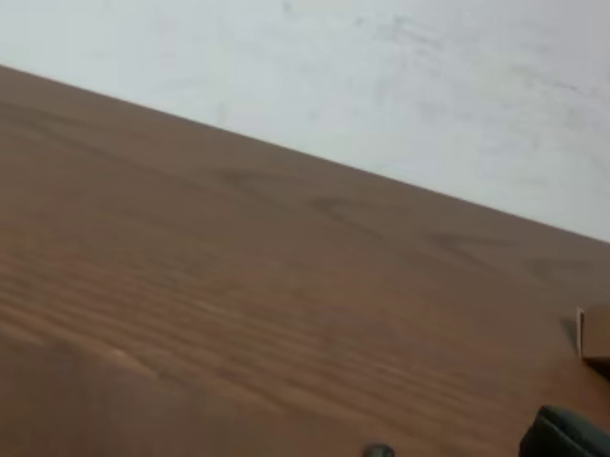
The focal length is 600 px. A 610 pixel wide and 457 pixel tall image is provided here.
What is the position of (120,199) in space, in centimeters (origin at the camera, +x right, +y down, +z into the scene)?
(-14.5, -2.3, 45.5)

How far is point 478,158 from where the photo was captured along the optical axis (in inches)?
24.59

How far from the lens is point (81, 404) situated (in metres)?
0.29

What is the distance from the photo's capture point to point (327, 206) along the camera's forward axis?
0.55 m

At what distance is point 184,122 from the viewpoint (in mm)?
613

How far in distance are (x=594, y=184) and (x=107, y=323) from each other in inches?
19.99

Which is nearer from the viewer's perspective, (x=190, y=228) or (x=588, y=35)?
(x=190, y=228)

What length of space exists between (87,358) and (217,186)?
0.23m

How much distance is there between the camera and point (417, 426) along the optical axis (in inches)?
13.93

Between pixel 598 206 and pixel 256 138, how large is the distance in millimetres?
357

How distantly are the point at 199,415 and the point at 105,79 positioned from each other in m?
0.42

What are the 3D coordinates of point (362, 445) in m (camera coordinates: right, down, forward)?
(0.030, 0.118, 0.329)

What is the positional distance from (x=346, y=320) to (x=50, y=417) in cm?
20.8

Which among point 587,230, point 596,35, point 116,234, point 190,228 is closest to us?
point 116,234

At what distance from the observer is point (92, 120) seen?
554mm

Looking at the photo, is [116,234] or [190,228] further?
[190,228]

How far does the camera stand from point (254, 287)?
41.6 centimetres

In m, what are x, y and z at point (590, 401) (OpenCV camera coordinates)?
(0.192, 0.118, 0.428)

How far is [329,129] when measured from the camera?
0.62 meters

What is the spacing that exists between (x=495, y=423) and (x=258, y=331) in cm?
15.5

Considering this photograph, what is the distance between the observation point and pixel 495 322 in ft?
1.55

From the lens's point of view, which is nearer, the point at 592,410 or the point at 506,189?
the point at 592,410

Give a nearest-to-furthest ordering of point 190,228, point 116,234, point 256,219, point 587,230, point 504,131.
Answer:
point 116,234, point 190,228, point 256,219, point 504,131, point 587,230
